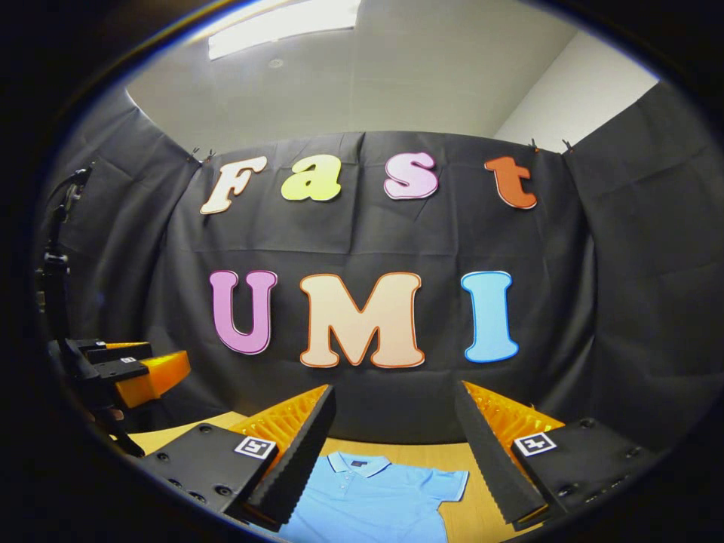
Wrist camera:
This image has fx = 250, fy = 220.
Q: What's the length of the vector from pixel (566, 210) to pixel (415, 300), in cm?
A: ~81.4 cm
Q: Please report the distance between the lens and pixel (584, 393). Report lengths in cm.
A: ~48.9 cm
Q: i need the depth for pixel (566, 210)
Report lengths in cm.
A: ~72.7 cm
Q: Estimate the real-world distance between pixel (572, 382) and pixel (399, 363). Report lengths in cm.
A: ~66.6 cm
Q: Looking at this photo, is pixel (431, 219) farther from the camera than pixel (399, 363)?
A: yes
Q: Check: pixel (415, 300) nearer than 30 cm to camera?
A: no
